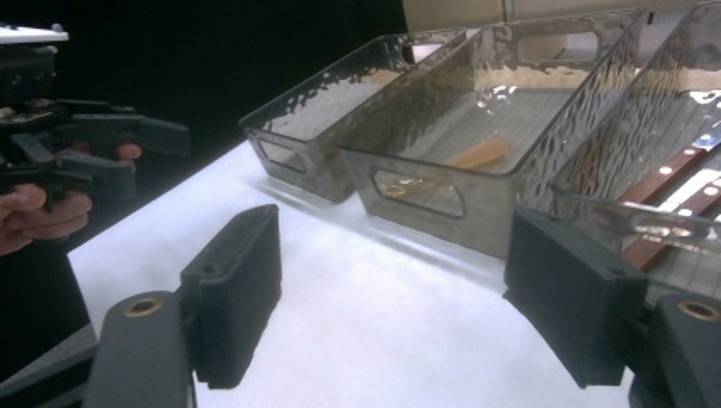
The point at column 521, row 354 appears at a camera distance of 8.1 inches.
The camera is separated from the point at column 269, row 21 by 49.3 inches.
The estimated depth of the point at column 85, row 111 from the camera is 11.7 inches.
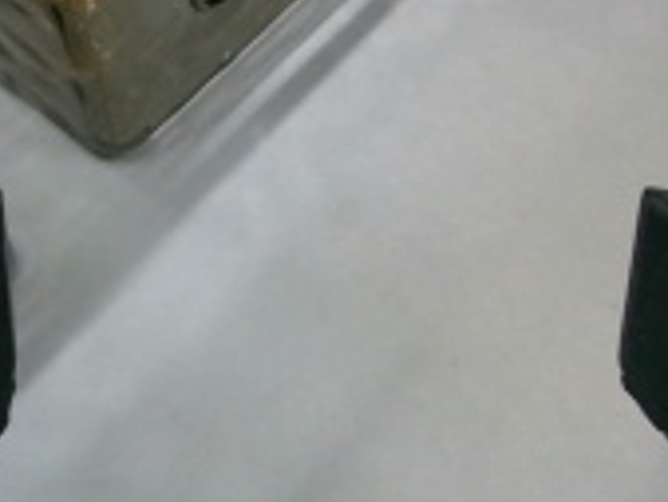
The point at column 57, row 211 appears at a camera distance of 8.6 inches.
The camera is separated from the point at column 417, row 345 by 8.3 inches.
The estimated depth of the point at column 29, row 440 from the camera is 7.5 inches.
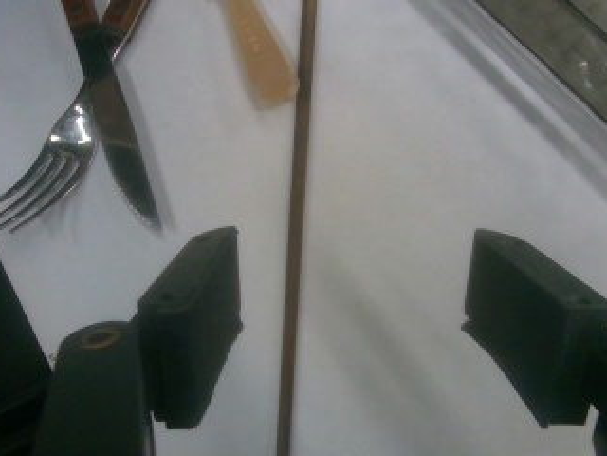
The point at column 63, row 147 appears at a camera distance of 7.3 inches.
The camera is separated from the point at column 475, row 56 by 7.4 inches.
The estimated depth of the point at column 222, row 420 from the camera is 6.0 inches.
